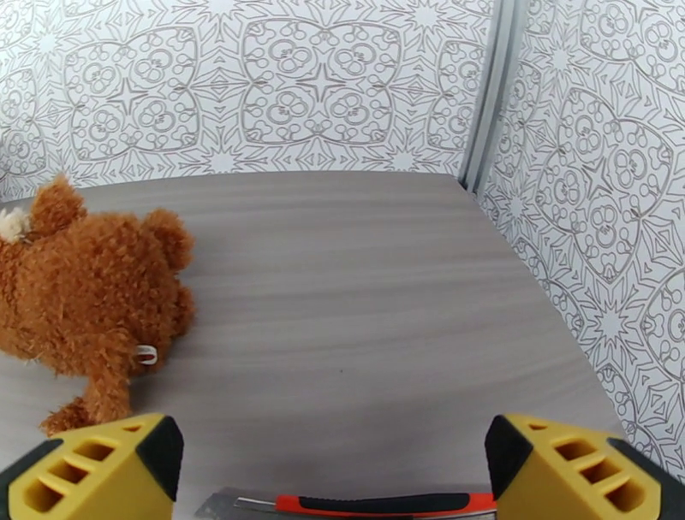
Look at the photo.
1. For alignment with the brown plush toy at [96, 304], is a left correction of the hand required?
yes
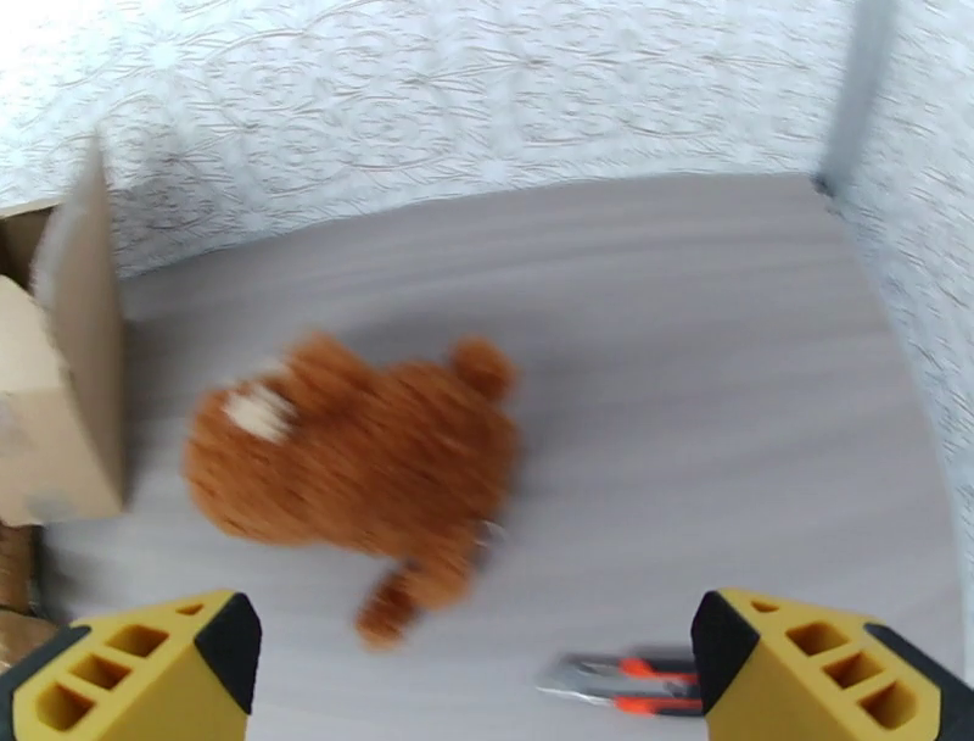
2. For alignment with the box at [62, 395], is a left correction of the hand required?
yes
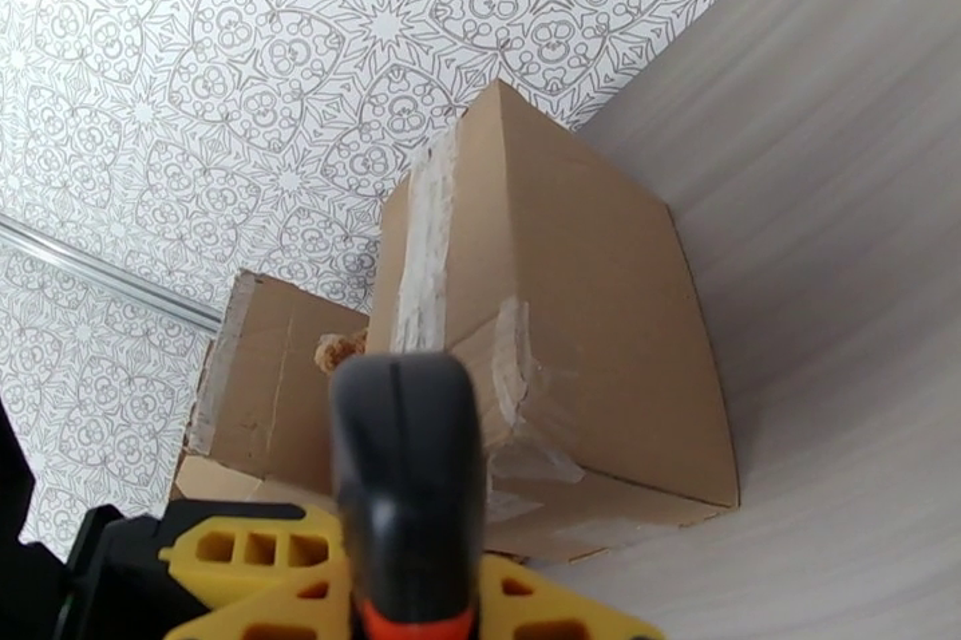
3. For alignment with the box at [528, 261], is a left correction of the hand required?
no
